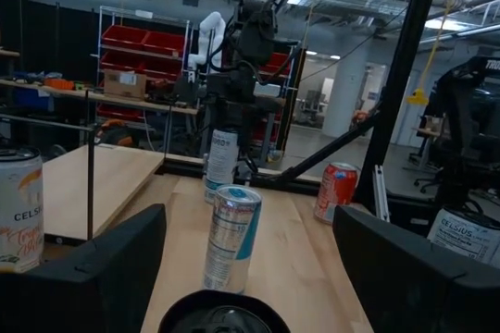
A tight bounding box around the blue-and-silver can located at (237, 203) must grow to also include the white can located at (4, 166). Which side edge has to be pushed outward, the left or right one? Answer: left
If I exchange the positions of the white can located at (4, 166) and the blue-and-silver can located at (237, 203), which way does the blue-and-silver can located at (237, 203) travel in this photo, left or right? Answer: left
